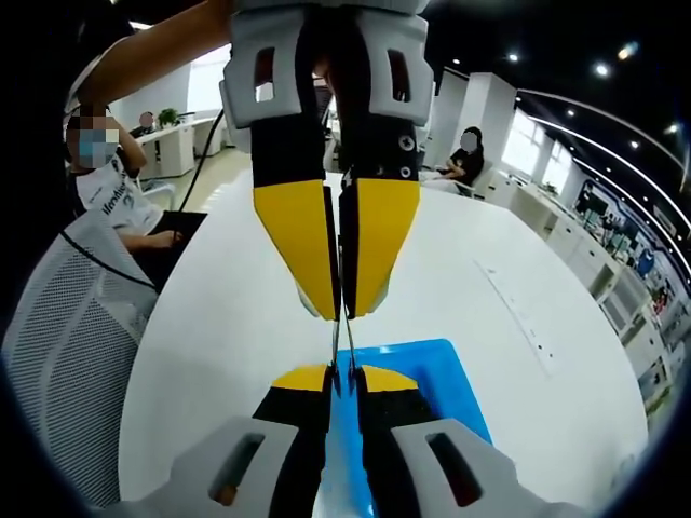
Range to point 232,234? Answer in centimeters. 37.7 centimeters.
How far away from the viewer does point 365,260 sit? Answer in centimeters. 7.3 centimeters.
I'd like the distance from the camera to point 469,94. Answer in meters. 2.887 meters.
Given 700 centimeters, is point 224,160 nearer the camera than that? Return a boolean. True
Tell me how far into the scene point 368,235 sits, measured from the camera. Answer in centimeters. 7.0 centimeters.
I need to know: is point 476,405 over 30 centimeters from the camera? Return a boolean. False
